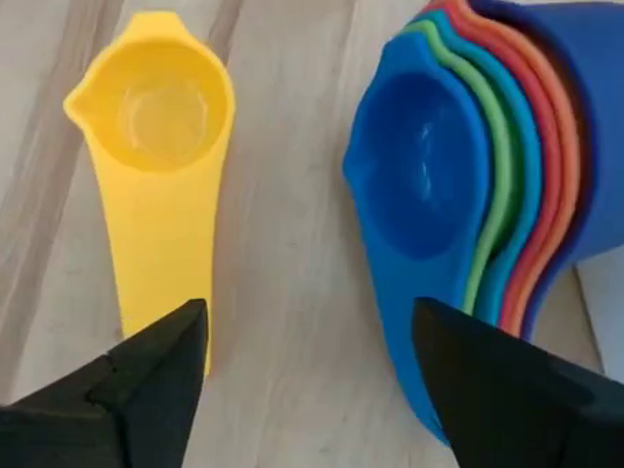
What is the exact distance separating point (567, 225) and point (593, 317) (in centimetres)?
8.7

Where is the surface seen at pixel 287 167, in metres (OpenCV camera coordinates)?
(-0.011, -0.027, 0.180)

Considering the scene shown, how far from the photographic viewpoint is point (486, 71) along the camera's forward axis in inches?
4.58

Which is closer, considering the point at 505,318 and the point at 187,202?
the point at 505,318

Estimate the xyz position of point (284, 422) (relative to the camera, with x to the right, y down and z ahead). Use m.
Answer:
(-0.011, 0.072, 0.167)

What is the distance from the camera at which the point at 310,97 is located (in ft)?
0.607

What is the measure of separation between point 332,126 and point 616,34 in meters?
0.095

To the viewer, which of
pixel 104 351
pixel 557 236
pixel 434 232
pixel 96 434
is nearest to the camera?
pixel 96 434

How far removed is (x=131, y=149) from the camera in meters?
0.161

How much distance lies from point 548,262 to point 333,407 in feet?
0.306

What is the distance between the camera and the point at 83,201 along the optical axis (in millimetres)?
164

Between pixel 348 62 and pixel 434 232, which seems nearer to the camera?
pixel 434 232

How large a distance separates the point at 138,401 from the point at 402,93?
0.373ft

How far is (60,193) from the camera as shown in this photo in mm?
163

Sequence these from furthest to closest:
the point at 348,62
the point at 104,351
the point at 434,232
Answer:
the point at 348,62 → the point at 104,351 → the point at 434,232

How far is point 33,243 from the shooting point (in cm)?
15.9

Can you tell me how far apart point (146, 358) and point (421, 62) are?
4.06 inches

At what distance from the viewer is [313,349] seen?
6.77 inches

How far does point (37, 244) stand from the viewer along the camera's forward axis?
15.9 cm

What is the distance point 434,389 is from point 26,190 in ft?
0.524

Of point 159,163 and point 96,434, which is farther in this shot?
point 159,163

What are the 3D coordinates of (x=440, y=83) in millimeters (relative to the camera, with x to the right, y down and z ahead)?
(34, -40, 123)

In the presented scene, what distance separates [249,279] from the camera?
17.1cm
